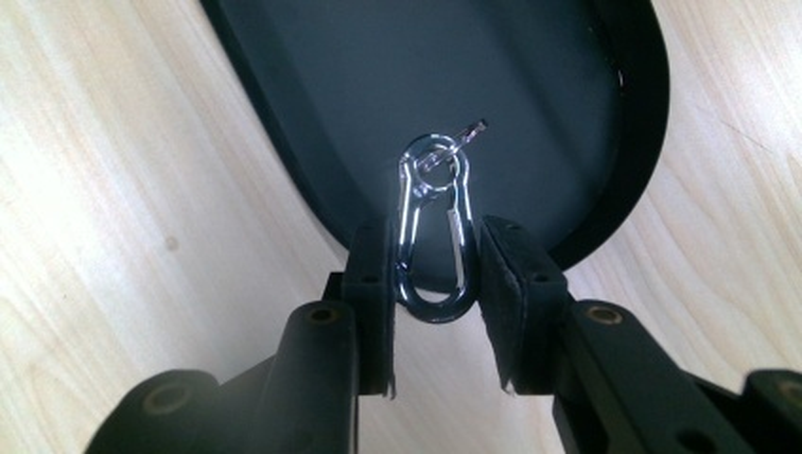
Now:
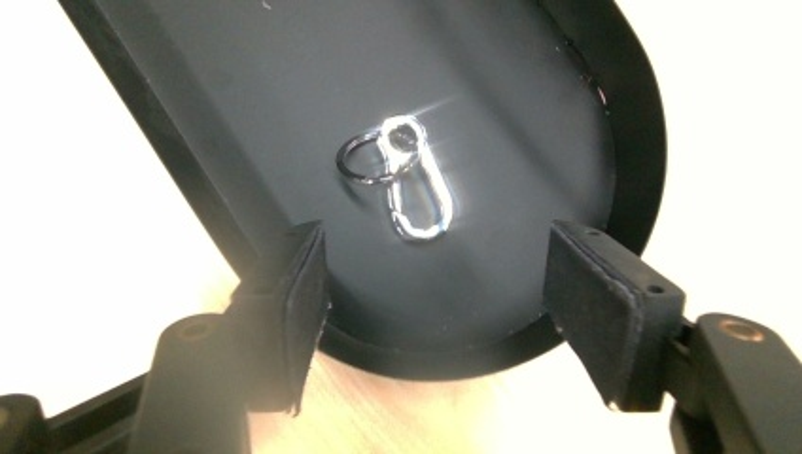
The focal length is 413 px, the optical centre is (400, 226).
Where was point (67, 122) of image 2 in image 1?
[145, 33]
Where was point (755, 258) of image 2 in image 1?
[719, 237]
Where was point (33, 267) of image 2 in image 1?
[111, 160]
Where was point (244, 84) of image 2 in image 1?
[309, 21]
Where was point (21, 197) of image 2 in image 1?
[103, 97]
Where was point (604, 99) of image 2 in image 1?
[621, 81]
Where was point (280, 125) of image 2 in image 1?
[337, 64]
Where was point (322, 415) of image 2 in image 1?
hidden
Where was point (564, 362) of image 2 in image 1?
hidden
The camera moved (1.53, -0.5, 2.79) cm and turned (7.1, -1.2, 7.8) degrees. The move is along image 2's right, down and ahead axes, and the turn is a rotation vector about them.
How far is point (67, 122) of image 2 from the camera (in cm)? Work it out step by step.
Same point in image 1: (145, 33)
Lens distortion: small
Without the rotation = (145, 33) rotated by (-7.1, 1.2, -7.8) degrees = (148, 127)
Shift in x = 148 - 67 = 81 px
Pixels from centre = 148 - 400 = -252 px
Depth = (focal length * move right - pixels from centre * move ahead) / shift = (413 * 1.53 - (-252) * 2.79) / 81 = (631.89 - (-703.08)) / 81 = 1334.97 / 81 = 16.5 cm
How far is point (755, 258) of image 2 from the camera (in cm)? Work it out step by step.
Same point in image 1: (719, 237)
Lens distortion: small
Without the rotation = (719, 237) rotated by (-7.1, 1.2, -7.8) degrees = (737, 244)
Shift in x = 737 - 755 = -18 px
Pixels from centre = 737 - 400 = 337 px
Depth = (focal length * move right - pixels from centre * move ahead) / shift = (413 * 1.53 - 337 * 2.79) / (-18) = (631.89 - 940.23) / (-18) = -308.34 / (-18) = 17.1 cm
